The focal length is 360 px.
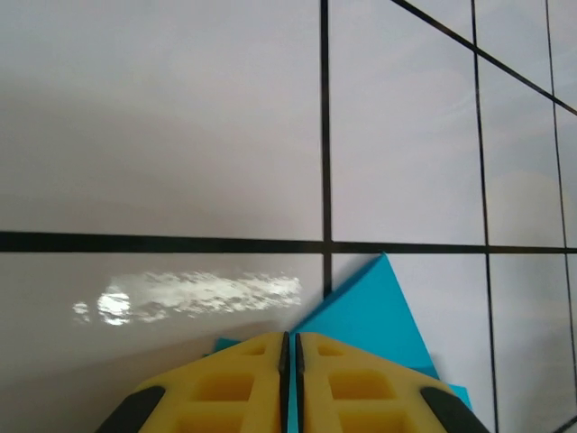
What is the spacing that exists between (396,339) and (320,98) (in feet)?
0.28

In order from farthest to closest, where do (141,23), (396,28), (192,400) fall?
1. (396,28)
2. (141,23)
3. (192,400)

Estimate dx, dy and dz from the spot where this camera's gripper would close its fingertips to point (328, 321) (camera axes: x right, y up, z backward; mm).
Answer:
(11, 4, -12)

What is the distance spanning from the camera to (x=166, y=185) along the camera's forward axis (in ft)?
0.28

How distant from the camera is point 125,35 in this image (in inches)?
3.22

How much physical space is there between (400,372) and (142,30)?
0.10 m

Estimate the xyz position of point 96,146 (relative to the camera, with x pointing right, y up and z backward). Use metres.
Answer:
(-0.041, 0.016, -0.076)

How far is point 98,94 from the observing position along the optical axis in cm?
7.8

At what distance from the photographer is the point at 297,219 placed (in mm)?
106

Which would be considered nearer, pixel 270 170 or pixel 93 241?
pixel 93 241

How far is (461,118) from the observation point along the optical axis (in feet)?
0.54

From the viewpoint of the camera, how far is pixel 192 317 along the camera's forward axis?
85mm

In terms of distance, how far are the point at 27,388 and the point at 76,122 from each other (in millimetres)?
53

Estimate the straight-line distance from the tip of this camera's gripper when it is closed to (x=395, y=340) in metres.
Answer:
0.04

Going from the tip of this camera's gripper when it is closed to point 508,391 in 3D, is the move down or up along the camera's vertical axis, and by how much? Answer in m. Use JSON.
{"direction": "down", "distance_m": 0.049}

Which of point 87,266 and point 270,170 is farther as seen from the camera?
point 270,170

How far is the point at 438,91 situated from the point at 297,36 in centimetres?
7.7

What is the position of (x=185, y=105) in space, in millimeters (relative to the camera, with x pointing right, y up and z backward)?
(-25, 28, -89)

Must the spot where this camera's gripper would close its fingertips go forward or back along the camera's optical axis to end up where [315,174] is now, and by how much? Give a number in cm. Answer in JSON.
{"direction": "forward", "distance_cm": 1.7}

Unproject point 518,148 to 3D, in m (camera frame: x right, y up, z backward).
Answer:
(0.130, 0.039, -0.198)

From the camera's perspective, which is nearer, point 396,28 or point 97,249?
point 97,249

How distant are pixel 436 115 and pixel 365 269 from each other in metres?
0.08

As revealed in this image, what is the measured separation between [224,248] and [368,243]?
5.3 centimetres

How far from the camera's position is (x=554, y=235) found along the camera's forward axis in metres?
0.22

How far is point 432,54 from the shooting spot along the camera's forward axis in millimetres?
155

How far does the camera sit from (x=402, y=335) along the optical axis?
122mm

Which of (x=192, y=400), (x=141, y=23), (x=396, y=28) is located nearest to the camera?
(x=192, y=400)
